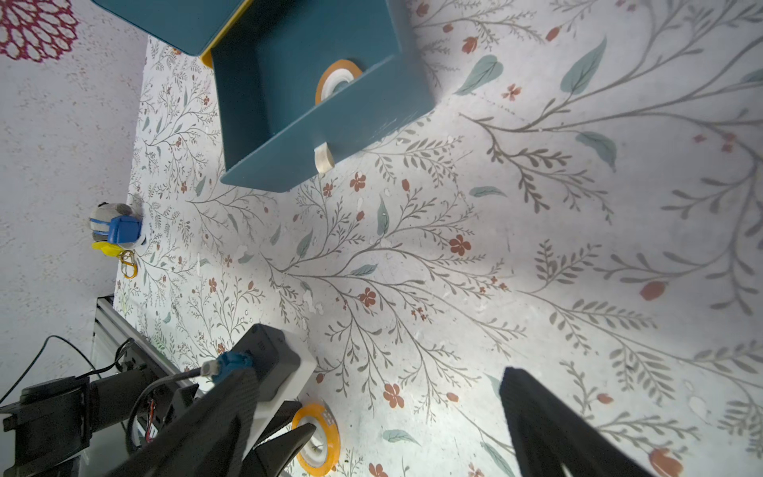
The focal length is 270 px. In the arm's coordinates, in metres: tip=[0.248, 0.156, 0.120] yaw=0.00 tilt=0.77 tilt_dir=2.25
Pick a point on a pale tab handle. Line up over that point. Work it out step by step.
Pale tab handle: pixel (324, 159)
Going straight down, the gripper lands at: (461, 325)
Error right in the picture ≈ -0.095 m
Error up in the picture ≈ 0.118 m
Picture right, in the arm's axes = (cos(yaw), sin(yaw)) = (cos(0.00), sin(0.00)) = (1.000, 0.000)
Picture up, in the arm's axes = (-sin(yaw), cos(yaw)) = (0.000, 1.000)
Move = error right · picture right + error up · picture up = -0.095 · (1.000, 0.000) + 0.118 · (0.000, 1.000) = (-0.095, 0.118) m
Target = tip + move = (0.248, 0.156) + (-0.095, 0.118) = (0.153, 0.274) m
Length of the move = √((-0.095)² + 0.118²) = 0.151 m
Lined up to begin with (within 0.02 m)? 0.151 ≥ 0.02, so no
